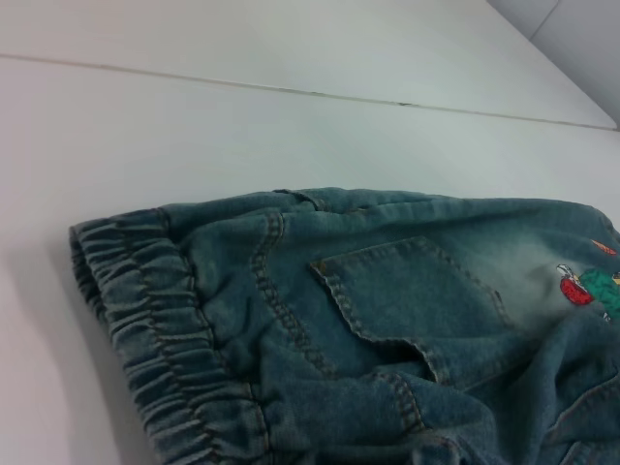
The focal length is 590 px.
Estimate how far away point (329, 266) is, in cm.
33.3
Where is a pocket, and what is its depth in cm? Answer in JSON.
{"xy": [399, 293], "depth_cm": 35.0}
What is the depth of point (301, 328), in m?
0.294
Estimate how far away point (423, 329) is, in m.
0.338
